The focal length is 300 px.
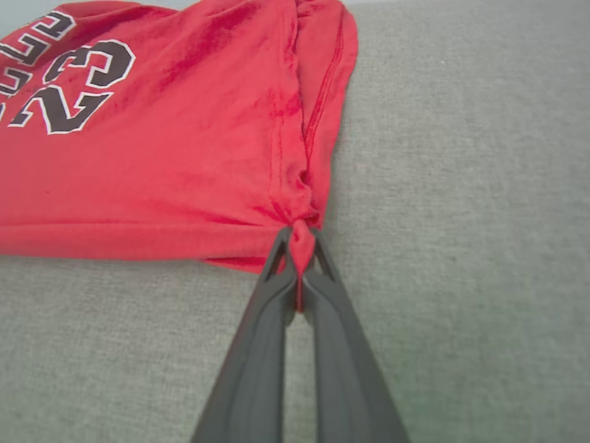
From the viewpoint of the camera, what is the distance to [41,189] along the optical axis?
177mm

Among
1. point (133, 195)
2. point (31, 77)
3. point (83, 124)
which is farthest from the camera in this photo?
point (31, 77)

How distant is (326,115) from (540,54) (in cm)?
15.7

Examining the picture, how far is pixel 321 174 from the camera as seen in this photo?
0.153 m

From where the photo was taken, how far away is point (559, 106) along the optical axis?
0.545 ft

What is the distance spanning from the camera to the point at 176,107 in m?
0.196

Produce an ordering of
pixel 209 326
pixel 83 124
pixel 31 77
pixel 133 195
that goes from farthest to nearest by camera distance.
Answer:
pixel 31 77
pixel 83 124
pixel 133 195
pixel 209 326

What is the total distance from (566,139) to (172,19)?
286mm

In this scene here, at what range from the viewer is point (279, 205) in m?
0.142

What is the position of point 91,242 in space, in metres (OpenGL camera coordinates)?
(-0.102, -0.010, -0.148)

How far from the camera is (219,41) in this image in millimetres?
220

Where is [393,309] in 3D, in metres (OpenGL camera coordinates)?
(0.040, -0.036, -0.122)

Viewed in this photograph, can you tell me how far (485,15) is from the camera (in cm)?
22.9

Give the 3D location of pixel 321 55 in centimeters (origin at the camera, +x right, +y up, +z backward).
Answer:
(1.8, 11.3, -20.1)

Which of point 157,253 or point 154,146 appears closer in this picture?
point 157,253

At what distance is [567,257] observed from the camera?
125mm

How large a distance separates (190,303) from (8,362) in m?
0.090

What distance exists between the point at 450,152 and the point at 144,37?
0.807ft

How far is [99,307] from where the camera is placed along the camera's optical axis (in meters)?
0.137

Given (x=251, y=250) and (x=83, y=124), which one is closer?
(x=251, y=250)

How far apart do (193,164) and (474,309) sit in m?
0.154

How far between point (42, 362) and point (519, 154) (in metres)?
0.250
